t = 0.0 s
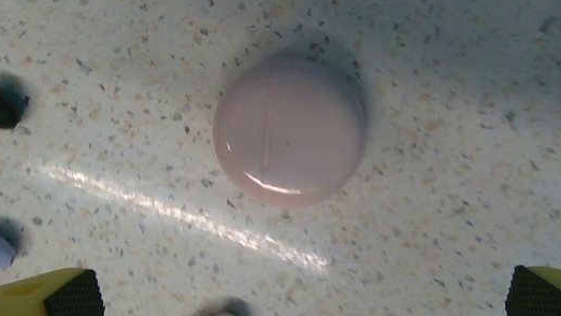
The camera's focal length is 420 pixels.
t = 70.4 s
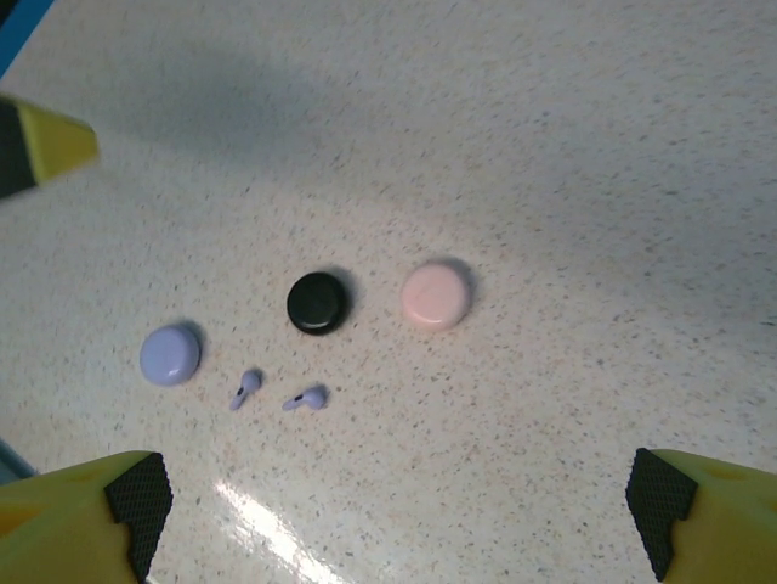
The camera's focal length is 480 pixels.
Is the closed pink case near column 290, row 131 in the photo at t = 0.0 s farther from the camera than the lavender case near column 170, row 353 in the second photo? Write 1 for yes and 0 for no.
0
